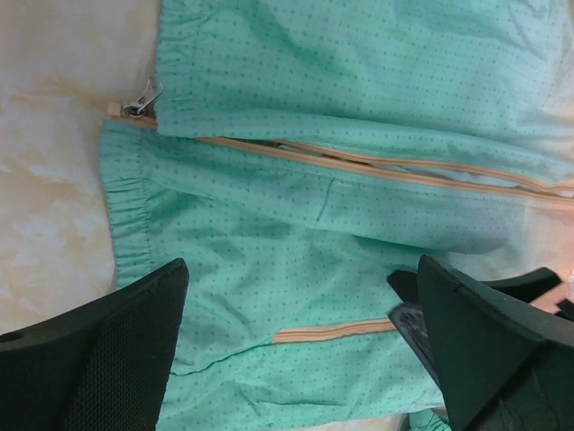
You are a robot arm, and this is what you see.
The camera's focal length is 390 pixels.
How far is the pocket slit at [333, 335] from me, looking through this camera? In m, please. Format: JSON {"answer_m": 0.303}
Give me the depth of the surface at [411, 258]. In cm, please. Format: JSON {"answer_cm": 29.9}
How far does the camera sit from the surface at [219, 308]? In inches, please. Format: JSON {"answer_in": 9.6}
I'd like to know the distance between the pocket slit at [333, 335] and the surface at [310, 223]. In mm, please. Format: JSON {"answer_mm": 111}
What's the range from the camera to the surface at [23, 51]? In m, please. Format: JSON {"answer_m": 0.189}
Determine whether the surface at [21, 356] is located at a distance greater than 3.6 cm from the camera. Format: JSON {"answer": true}
